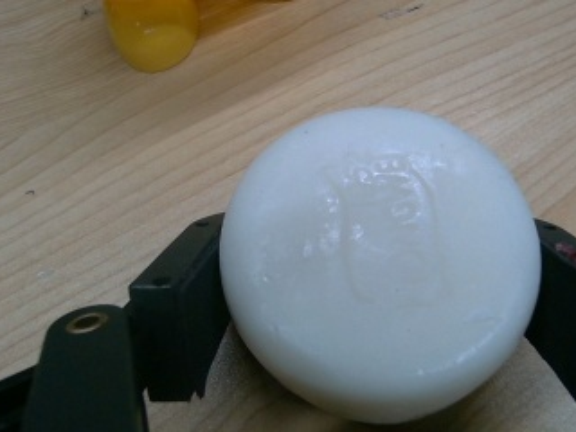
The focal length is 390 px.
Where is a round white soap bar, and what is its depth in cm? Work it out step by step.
Position in the image: (380, 252)
Edge pixels: (268, 149), (492, 373)
Span in the image = sqrt((492 - 268)^2 + (373 - 149)^2) = 317 px
Real span: about 6.0 cm
Depth = focal length * real span / span in the image = 390 * 6.0 / 317 = 7.4 cm
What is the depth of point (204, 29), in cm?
15.7
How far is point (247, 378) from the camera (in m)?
0.097
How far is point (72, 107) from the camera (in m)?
0.140
